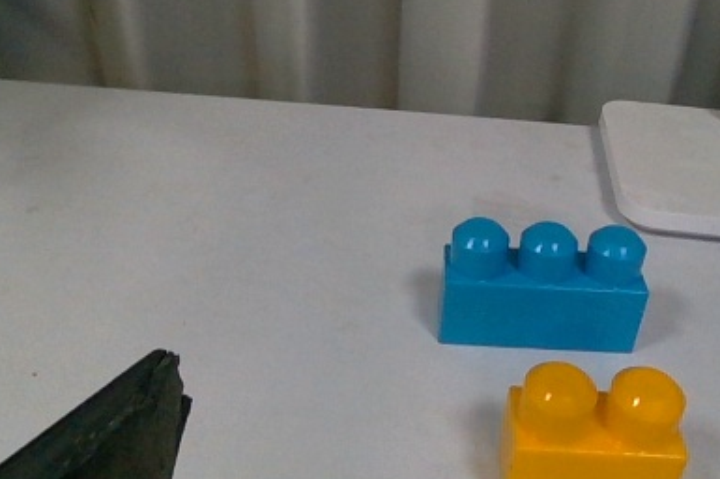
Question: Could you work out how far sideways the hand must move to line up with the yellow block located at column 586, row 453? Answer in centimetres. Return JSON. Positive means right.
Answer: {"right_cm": 5.4}

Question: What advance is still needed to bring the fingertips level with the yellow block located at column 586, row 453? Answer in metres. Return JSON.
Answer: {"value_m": 0.120}

